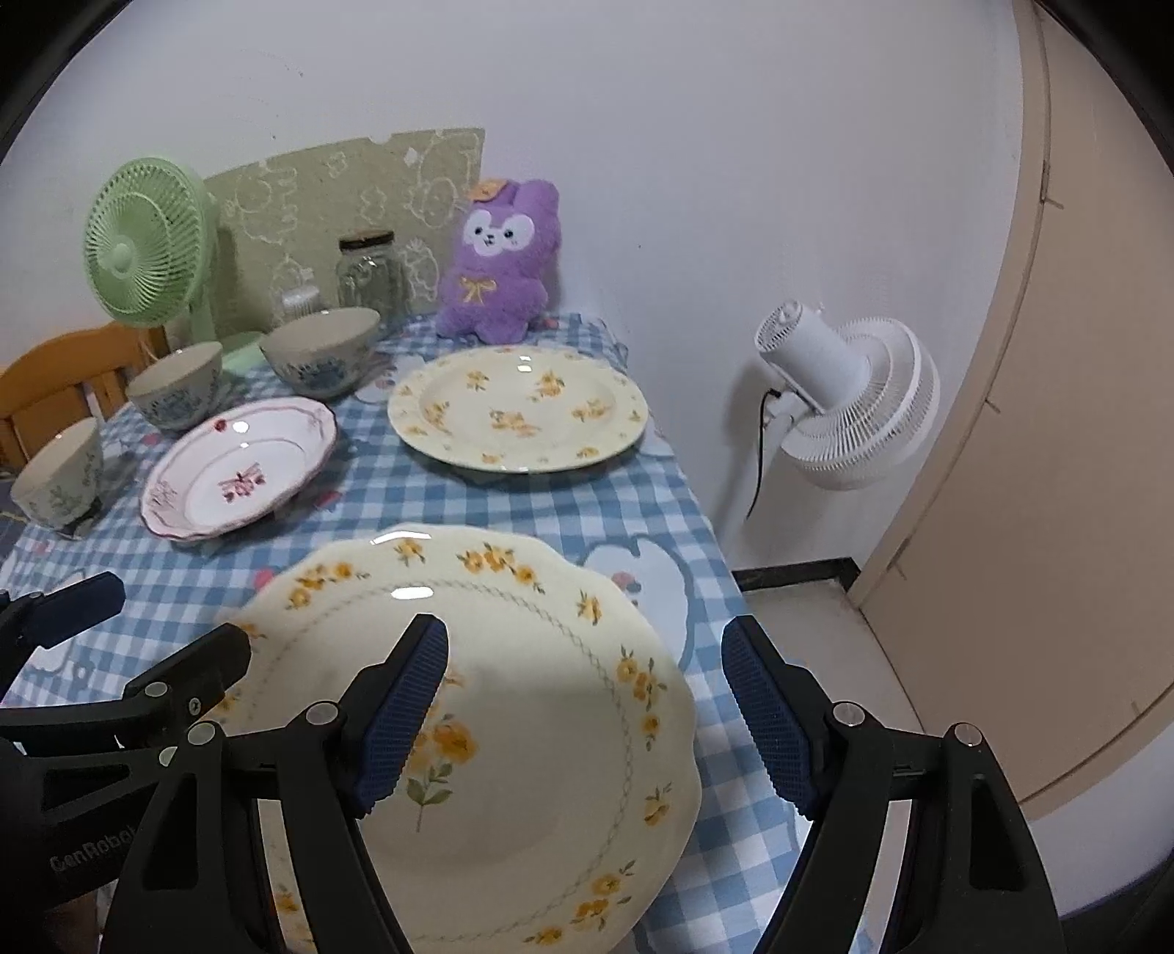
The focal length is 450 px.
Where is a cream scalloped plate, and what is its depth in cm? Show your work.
Pixel: (519, 409)
Endpoints: (388, 409), (647, 409)
Apparent span = 647 - 388 = 259 px
Actual span ~ 20.1 cm
Depth = focal length * actual span / apparent span = 450 * 20.1 / 259 = 34.9 cm
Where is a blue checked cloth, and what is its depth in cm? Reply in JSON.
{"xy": [633, 505], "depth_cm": 30.4}
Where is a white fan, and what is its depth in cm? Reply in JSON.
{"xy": [858, 409], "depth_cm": 52.2}
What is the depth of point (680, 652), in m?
0.221
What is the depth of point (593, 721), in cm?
17.6
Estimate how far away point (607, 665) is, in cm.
19.1
